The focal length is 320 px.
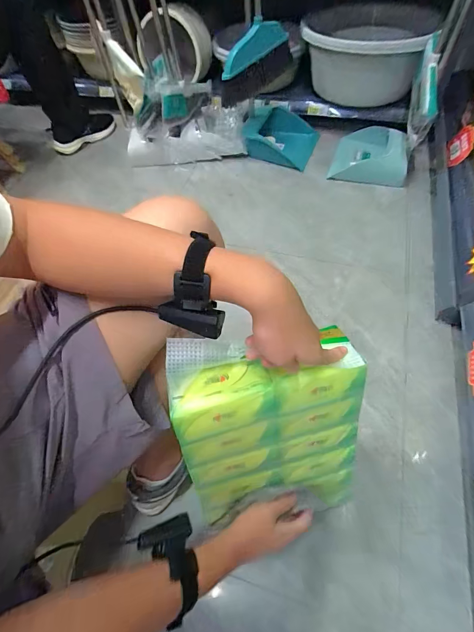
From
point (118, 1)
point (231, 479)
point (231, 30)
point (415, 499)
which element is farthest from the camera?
point (231, 30)

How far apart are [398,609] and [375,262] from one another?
752 mm

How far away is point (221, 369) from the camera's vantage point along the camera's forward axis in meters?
0.42

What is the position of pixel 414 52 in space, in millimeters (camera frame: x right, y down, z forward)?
(535, -796, 962)

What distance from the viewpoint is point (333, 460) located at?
1.702 ft

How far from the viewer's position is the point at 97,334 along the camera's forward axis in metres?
0.37

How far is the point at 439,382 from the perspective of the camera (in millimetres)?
729

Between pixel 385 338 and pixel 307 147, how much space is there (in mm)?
824

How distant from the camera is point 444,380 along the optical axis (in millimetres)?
729

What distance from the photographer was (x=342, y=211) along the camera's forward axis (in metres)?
1.01

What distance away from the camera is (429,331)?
798 millimetres

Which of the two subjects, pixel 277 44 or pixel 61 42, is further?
pixel 61 42

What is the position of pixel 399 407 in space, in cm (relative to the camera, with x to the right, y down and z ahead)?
(36.3, 20.5, 71.3)

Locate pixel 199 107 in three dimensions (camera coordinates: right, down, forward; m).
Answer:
(-0.131, -0.726, 1.110)

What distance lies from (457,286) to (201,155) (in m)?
0.94

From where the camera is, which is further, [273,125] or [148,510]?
[273,125]

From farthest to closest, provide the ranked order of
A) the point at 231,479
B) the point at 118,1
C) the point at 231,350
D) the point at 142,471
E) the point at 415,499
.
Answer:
the point at 118,1, the point at 415,499, the point at 142,471, the point at 231,479, the point at 231,350

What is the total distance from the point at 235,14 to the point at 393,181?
2.586ft

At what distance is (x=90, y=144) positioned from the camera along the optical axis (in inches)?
50.15

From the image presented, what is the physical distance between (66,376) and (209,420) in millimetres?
173

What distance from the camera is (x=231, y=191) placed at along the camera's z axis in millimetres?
1123

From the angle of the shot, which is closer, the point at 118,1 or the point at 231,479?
the point at 231,479

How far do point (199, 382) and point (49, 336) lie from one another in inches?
7.02
